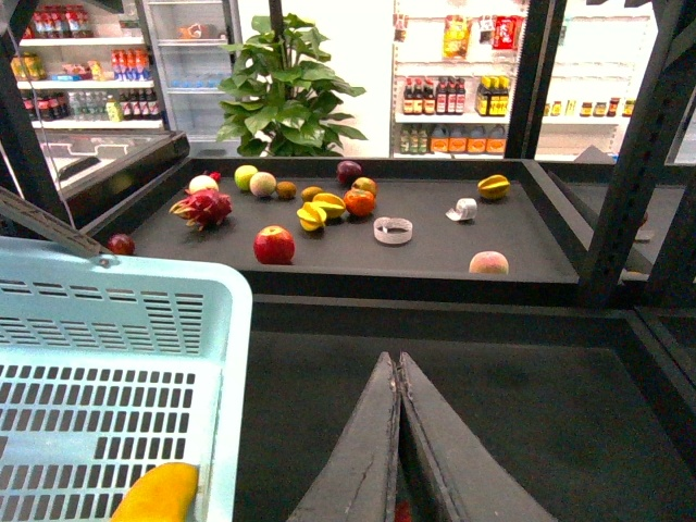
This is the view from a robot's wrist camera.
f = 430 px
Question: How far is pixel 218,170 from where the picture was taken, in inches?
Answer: 61.8

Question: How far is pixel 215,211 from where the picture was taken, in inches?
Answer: 46.5

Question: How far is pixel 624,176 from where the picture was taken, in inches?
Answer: 26.3

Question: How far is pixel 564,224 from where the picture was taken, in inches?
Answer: 42.5

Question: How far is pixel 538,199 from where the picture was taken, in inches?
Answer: 50.2

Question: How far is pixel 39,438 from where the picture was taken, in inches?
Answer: 18.2

